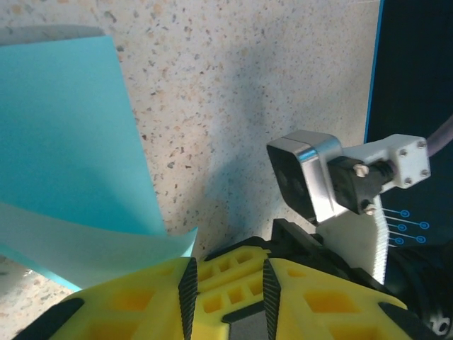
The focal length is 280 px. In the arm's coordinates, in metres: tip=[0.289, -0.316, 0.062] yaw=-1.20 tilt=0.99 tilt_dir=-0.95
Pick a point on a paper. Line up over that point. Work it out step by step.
Paper: at (74, 169)
Where the gripper would land: (135, 230)
Gap right in the picture ≈ -0.021 m
Gap up in the picture ≈ 0.033 m
Picture right, in the arm's axes = (cos(yaw), sin(yaw)) = (cos(-1.20), sin(-1.20)) = (0.362, -0.932)
Picture up, in the arm's axes = (-sin(yaw), cos(yaw)) = (0.932, 0.362)
Move = gap right * picture right + gap up * picture up = -0.021 * (0.362, -0.932) + 0.033 * (0.932, 0.362) = (0.023, 0.032) m
Goal = tip + move = (0.289, -0.316) + (0.023, 0.032) = (0.312, -0.284) m
Length of the move = sqrt(0.023^2 + 0.032^2) = 0.039 m
Lined up before moving (within 0.02 m)? 0.039 >= 0.02, so no
